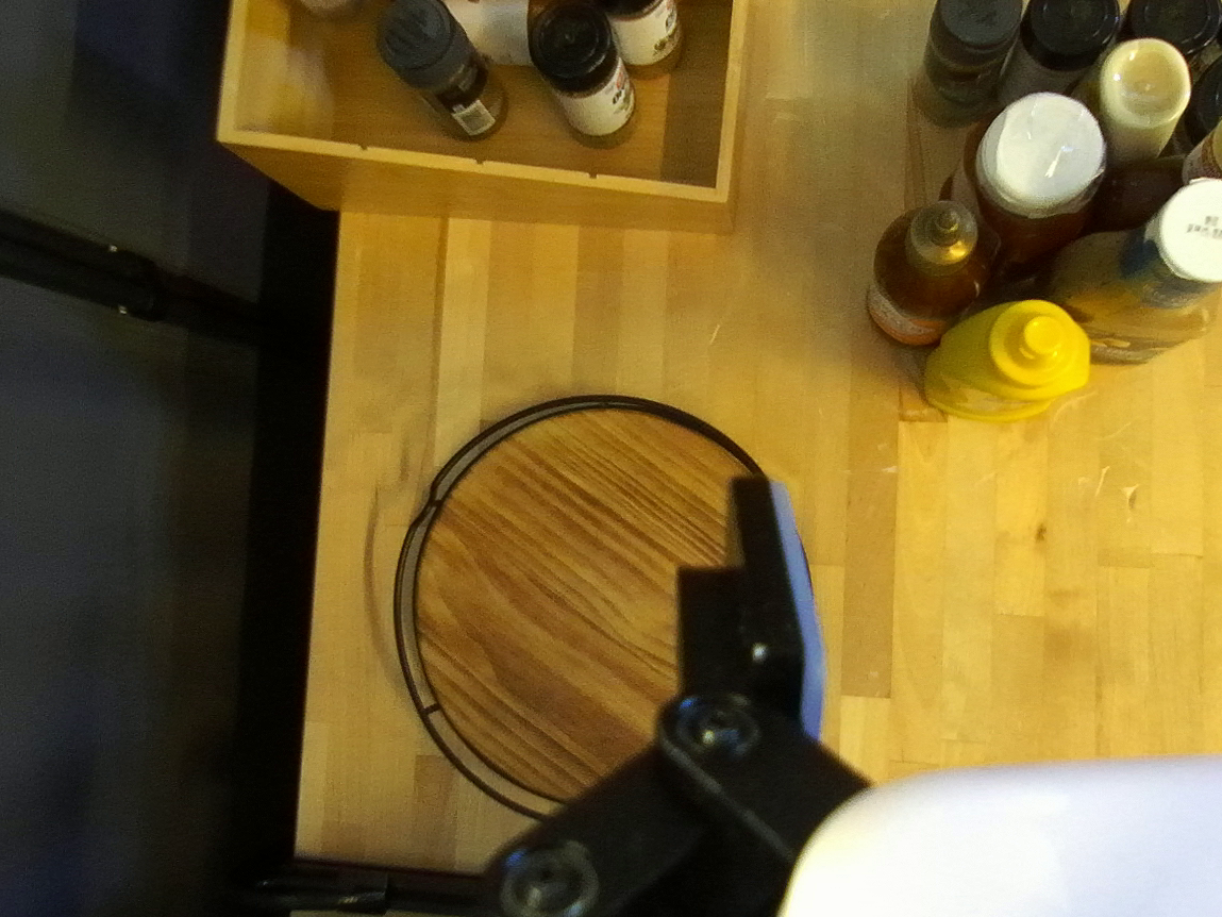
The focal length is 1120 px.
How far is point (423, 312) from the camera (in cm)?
70.5
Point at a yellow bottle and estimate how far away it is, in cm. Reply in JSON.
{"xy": [1009, 359], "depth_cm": 51.7}
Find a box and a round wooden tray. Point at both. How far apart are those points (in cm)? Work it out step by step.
Box: pixel (619, 183), depth: about 61.2 cm
Round wooden tray: pixel (576, 506), depth: about 65.4 cm
Gap across the image: about 18.2 cm
Depth gap = 65.4 - 61.2 = 4.2 cm
Total distance = sqrt(gap across the image^2 + depth gap^2) = sqrt(18.2^2 + 4.2^2) = 18.7 cm
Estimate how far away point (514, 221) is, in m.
0.700
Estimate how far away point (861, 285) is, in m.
0.666
